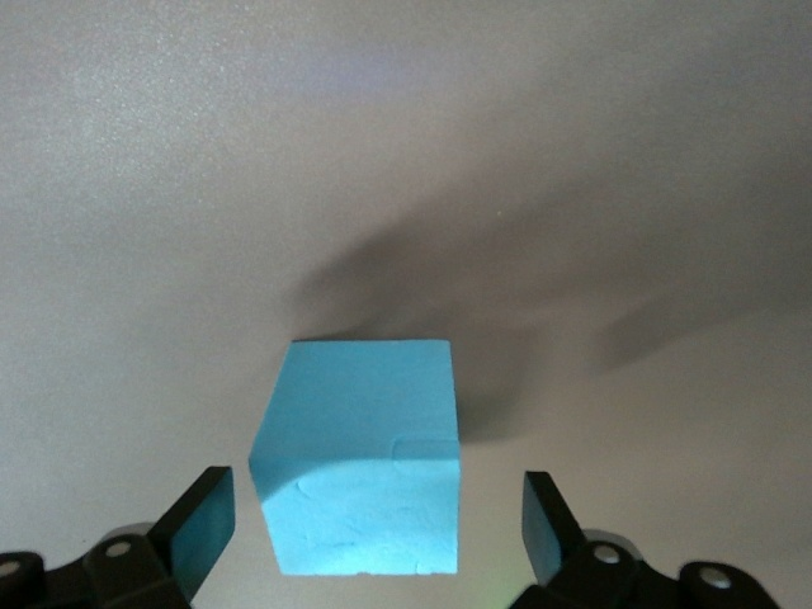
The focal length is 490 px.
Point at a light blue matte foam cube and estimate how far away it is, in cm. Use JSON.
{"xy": [353, 462], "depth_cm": 13.7}
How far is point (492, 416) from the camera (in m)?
0.20
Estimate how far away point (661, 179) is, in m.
0.15
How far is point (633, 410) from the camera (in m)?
0.20
